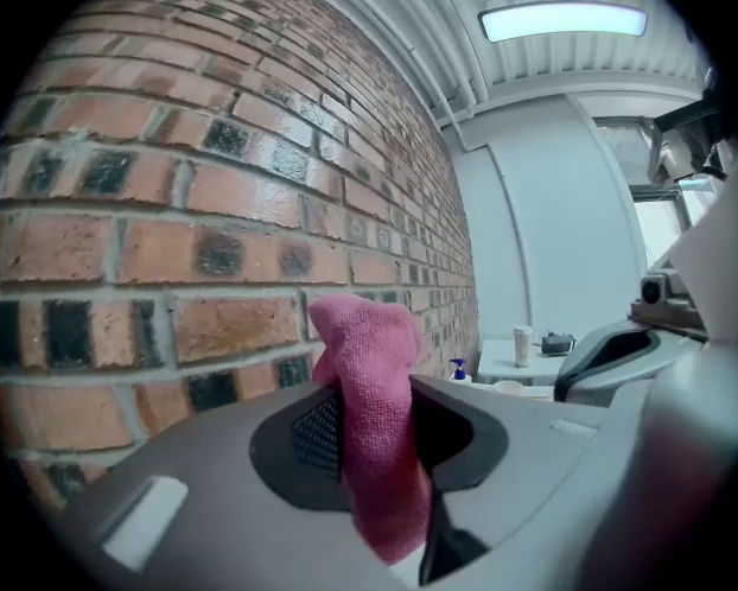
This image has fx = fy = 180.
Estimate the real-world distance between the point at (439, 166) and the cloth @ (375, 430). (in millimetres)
approx. 1120 mm
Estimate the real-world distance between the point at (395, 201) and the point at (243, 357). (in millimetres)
approx. 390 mm
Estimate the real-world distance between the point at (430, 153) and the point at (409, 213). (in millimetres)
approx. 573 mm
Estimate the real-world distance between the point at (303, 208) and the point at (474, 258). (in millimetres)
approx. 1380 mm
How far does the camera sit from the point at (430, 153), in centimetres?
approx. 69.3 cm
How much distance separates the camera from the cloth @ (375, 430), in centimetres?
approx. 8.1 cm
